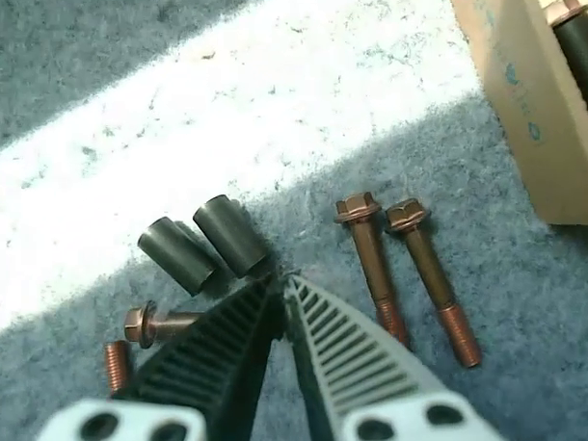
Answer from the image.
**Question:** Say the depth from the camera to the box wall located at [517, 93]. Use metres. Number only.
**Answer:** 0.162

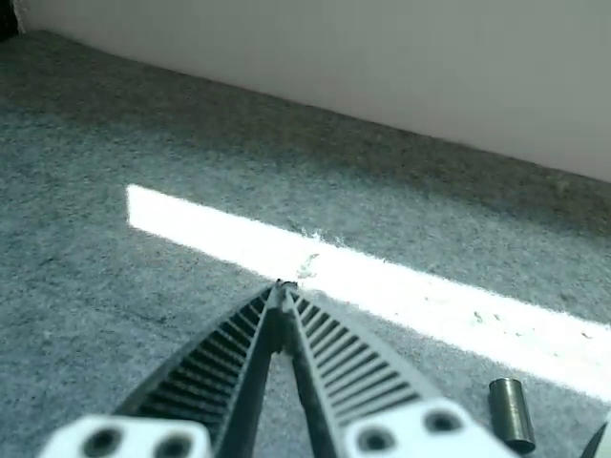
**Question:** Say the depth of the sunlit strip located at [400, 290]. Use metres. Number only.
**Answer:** 0.294

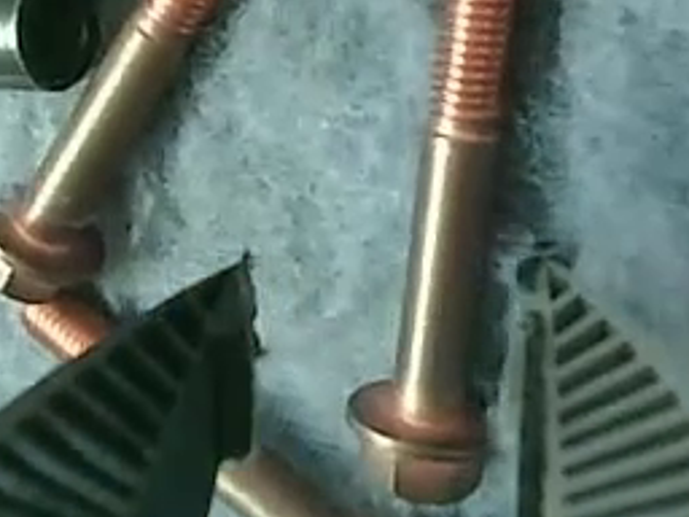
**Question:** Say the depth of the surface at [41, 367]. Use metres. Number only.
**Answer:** 0.195

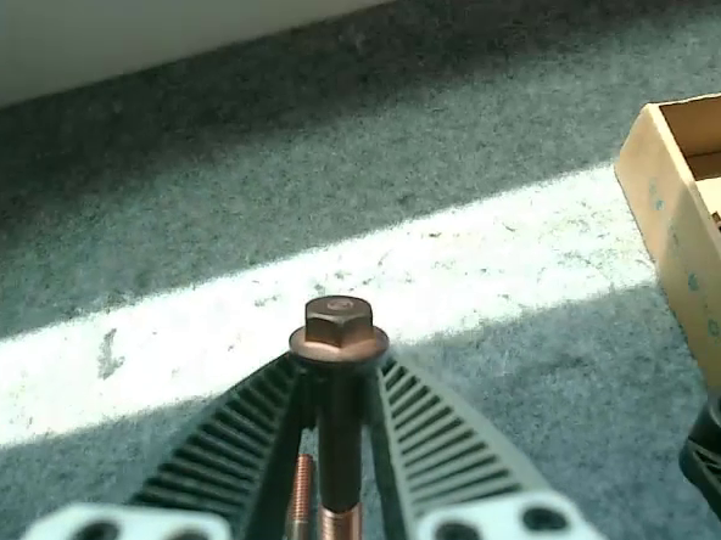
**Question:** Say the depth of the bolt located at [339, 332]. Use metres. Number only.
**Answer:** 0.108

